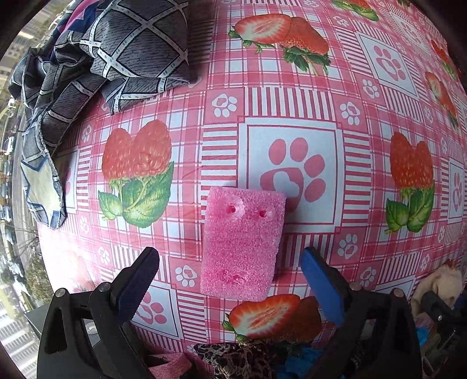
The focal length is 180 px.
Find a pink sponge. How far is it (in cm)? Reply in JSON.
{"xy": [244, 223], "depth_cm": 9.3}
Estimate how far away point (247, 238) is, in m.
0.093
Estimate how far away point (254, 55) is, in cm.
10.1
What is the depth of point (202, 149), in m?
0.111
